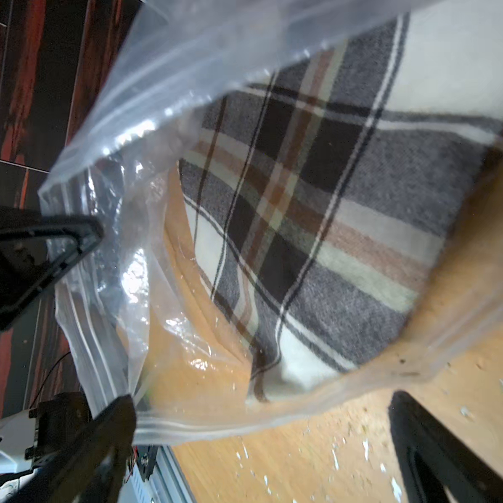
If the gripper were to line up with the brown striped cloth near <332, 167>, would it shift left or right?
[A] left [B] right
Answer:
[B]
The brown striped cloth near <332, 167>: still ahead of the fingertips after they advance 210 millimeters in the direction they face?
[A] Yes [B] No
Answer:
[B]
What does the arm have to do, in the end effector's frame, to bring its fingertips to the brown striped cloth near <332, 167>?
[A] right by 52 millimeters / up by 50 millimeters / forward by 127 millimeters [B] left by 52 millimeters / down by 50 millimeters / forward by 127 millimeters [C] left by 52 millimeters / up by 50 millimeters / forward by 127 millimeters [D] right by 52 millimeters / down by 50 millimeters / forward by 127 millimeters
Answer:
[A]
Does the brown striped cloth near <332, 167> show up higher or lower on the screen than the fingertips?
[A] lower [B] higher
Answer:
[B]
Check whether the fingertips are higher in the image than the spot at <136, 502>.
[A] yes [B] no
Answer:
[A]
